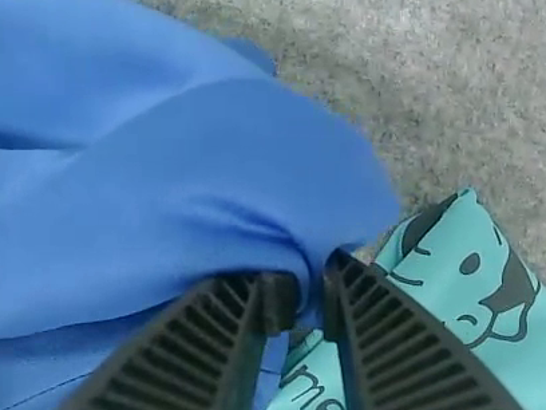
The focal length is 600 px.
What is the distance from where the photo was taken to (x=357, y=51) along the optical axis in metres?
0.252

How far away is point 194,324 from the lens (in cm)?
10.9

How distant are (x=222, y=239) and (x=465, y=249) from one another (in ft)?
0.451

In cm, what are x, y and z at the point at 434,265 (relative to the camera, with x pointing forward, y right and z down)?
(23.3, 6.3, 2.4)

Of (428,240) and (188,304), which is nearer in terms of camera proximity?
(188,304)

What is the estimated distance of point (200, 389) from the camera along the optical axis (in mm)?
95

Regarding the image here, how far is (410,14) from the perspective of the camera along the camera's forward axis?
0.256 metres

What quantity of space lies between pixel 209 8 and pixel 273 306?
15.5 centimetres

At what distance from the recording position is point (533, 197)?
27.0 cm

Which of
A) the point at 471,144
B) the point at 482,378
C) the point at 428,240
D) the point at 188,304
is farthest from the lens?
the point at 471,144

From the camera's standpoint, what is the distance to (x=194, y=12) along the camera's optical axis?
0.783 feet

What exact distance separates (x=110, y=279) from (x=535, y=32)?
230 mm

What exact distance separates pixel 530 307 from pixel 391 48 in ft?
0.422

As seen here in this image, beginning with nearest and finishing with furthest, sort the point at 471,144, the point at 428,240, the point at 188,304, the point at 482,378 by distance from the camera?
the point at 482,378
the point at 188,304
the point at 428,240
the point at 471,144

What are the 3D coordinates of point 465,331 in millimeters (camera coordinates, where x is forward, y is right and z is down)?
(252, 81, 54)

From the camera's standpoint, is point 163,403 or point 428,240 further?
point 428,240

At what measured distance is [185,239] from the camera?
129mm

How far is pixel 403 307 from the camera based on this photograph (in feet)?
0.359

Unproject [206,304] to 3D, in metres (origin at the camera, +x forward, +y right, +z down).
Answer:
(0.115, -0.012, 0.018)

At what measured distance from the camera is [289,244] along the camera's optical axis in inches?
5.19

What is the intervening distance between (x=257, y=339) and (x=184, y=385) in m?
0.026

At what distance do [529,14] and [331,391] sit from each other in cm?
19.1

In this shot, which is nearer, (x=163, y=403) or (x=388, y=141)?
(x=163, y=403)
